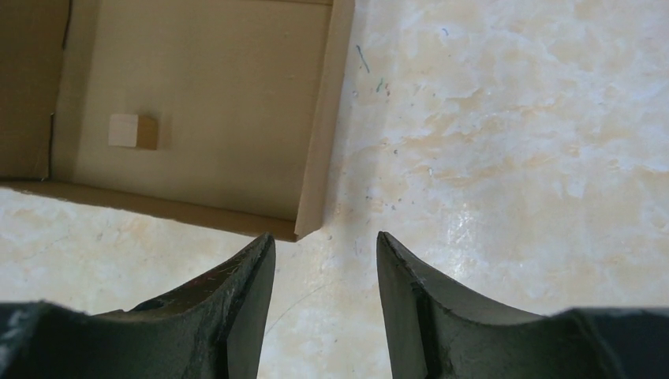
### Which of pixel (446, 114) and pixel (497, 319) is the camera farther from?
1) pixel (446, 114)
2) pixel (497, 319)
1

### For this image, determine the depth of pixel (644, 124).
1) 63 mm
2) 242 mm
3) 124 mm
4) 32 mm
2

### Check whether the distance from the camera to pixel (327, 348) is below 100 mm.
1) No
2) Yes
1

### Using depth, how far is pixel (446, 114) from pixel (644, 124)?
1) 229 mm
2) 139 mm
2

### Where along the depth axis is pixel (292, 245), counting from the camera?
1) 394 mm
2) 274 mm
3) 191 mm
2

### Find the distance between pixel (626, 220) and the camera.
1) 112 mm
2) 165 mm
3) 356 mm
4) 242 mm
4

